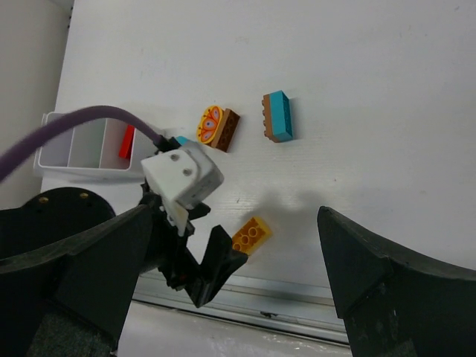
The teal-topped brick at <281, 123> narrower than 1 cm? No
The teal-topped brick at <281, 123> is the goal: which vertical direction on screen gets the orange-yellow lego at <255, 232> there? up
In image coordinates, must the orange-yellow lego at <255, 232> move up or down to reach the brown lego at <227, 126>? up
